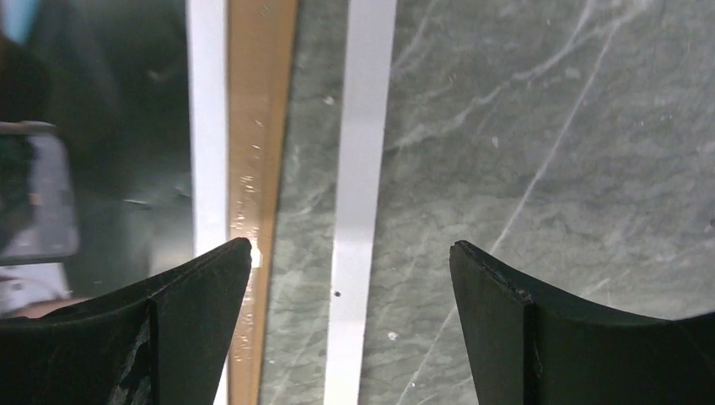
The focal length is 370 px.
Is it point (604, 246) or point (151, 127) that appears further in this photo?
point (604, 246)

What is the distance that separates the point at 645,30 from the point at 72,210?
12.33 inches

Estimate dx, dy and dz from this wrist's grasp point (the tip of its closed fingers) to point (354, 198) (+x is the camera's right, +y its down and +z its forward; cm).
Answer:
(0.0, -2.0, 5.2)

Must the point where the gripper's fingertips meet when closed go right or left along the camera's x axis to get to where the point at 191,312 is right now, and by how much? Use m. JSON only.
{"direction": "left", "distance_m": 0.041}

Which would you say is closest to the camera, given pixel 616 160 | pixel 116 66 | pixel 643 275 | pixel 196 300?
pixel 196 300

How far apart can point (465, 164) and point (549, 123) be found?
2.04 inches

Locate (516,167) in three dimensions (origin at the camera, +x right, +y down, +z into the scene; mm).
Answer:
(87, -19, 208)

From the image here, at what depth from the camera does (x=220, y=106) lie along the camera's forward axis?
176 millimetres

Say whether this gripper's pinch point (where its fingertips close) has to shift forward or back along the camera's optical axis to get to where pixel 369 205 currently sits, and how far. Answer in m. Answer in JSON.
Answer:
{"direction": "forward", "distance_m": 0.054}

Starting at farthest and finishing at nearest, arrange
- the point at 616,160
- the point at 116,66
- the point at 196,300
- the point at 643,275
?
the point at 643,275
the point at 616,160
the point at 116,66
the point at 196,300

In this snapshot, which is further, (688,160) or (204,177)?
(688,160)

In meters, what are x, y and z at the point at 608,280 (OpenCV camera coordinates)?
(0.159, 0.052, 0.236)

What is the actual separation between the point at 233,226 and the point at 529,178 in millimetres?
168

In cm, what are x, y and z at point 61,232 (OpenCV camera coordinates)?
(-15.3, 1.6, 18.3)

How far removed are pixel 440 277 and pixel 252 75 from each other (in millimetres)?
153

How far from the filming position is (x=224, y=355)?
0.405 ft

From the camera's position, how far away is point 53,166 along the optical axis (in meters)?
0.174

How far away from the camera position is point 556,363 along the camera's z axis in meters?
0.068

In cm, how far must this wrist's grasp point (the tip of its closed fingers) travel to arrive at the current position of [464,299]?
4.9

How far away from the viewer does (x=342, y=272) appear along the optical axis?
212mm

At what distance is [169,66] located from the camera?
0.552 ft

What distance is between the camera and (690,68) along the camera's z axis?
0.670 ft

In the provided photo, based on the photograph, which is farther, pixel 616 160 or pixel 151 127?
pixel 616 160

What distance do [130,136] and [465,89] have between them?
16.9cm

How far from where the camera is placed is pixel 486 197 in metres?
0.210

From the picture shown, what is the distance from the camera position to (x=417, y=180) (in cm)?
20.3

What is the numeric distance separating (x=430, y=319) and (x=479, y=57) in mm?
154
